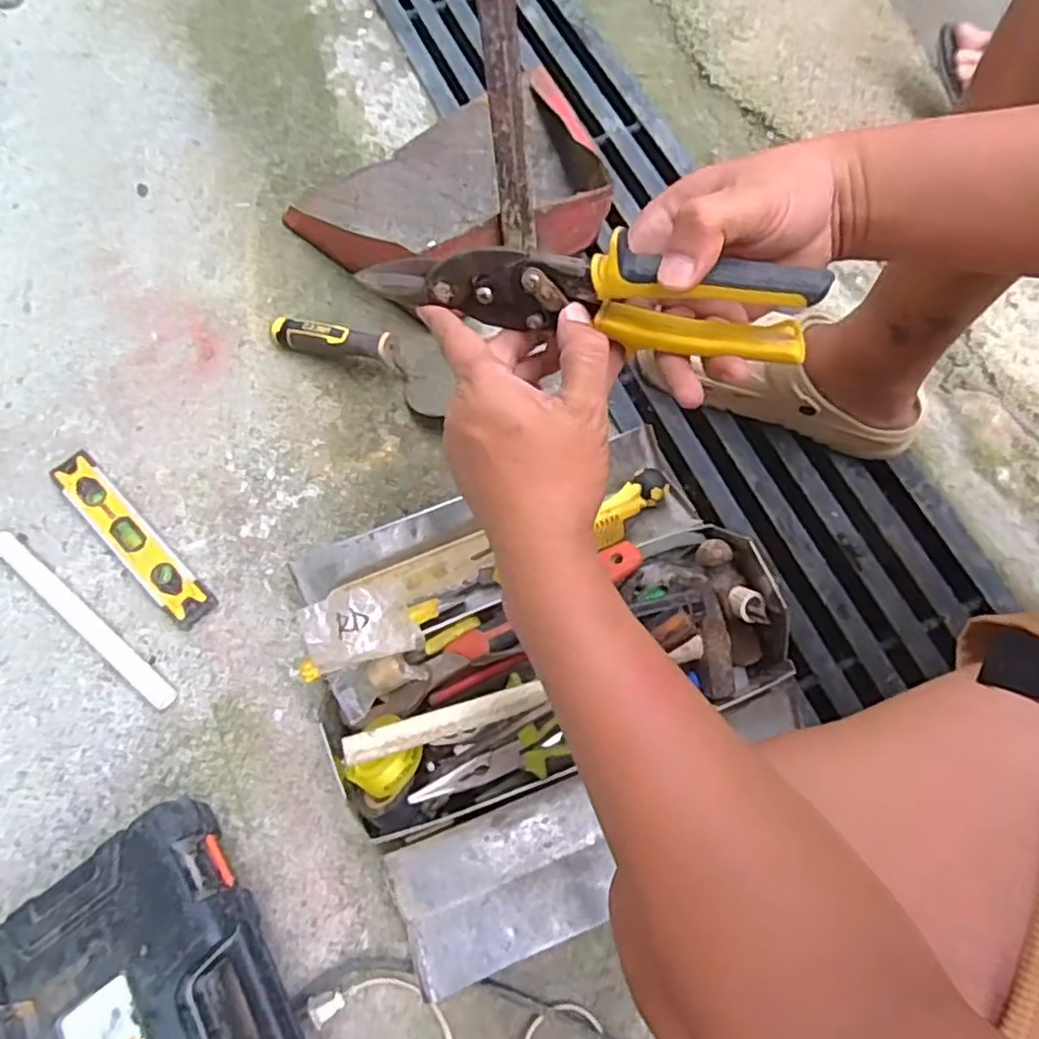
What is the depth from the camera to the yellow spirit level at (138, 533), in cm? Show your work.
Edges: (63, 462), (201, 618)
Actual size across the view ≈ 20.1 cm
Size in pixels = √((201 - 63)² + (618 - 462)²) = 208 px
Focal length ≈ 680 px
Depth = focal length · actual size / size in pixels = 680 · 20.1 / 208 = 65.7 cm
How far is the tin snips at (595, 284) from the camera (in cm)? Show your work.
Edges: (356, 276), (804, 348)
Actual size across the view ≈ 23.1 cm
Size in pixels = √((804 - 356)² + (348 - 276)²) = 454 px
Depth = focal length · actual size / size in pixels = 680 · 23.1 / 454 = 34.6 cm
